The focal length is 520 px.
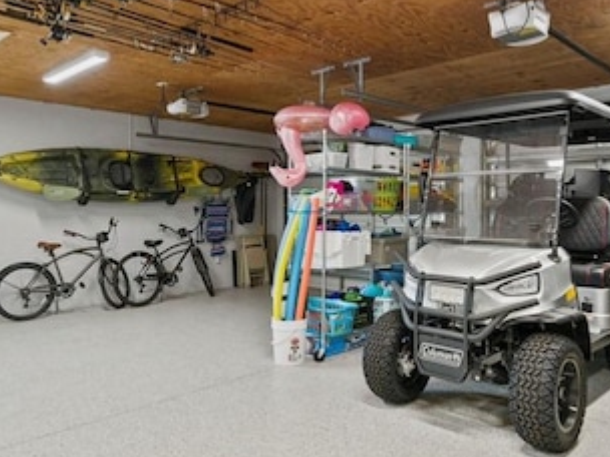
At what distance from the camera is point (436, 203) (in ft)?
11.9

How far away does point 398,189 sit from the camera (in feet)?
17.5

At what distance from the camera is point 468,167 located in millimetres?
3568

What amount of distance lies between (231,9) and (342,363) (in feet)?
9.49

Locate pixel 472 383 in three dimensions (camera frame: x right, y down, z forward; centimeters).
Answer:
(122, 112, 382)

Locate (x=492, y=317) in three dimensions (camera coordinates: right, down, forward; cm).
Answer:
(103, 48, 286)

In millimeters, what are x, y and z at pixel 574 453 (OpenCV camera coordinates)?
(1401, 1163, 2725)

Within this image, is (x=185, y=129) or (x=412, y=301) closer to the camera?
(x=412, y=301)

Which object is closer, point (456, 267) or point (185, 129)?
point (456, 267)

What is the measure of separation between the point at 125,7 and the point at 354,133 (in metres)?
2.05

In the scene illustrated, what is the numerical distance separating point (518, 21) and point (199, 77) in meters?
3.41

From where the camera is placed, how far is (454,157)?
3.61 m

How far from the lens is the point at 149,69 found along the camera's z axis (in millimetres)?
5127

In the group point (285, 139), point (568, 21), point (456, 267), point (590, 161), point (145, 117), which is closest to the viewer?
point (456, 267)

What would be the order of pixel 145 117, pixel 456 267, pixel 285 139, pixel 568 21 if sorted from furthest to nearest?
pixel 145 117 > pixel 285 139 > pixel 568 21 > pixel 456 267

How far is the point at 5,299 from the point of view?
6.41m

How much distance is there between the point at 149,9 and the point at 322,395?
9.53ft

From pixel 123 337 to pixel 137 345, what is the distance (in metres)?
0.43

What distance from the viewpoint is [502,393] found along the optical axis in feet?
11.9

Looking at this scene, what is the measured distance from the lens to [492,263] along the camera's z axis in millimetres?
2997

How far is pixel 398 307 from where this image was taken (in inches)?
139

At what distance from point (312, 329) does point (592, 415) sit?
91.4 inches

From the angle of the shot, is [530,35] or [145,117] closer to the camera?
[530,35]
